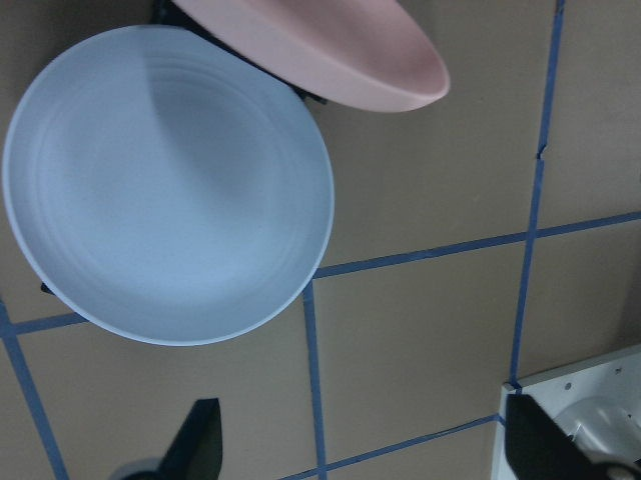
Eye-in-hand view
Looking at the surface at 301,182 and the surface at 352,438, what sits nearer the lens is the surface at 301,182.
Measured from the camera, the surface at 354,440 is 50.3 cm away.
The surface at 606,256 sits 52.6 cm from the camera.
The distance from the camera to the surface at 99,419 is 39.8 cm.
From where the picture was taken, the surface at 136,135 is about 31.1 cm away.
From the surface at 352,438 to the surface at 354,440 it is 0.5 cm.
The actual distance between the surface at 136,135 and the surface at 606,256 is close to 50.3 cm.
